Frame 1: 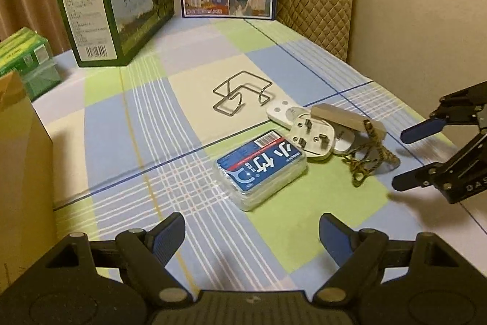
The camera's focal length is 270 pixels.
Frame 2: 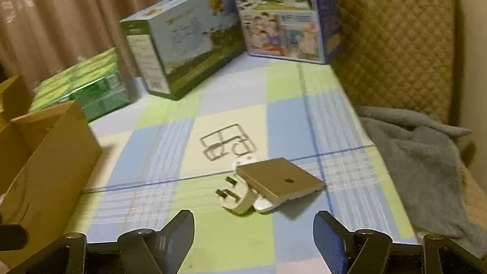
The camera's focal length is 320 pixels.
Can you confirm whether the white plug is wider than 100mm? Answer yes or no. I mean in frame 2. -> No.
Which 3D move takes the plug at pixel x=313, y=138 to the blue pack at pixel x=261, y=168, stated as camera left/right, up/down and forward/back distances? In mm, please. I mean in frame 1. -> left: 58; down: 30; back: 35
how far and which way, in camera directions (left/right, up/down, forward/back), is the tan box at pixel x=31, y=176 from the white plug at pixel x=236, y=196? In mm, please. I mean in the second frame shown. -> left: 316; up: 19; back: 8
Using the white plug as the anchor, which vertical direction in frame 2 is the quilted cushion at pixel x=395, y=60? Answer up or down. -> up
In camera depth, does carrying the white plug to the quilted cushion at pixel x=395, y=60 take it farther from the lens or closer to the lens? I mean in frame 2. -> farther
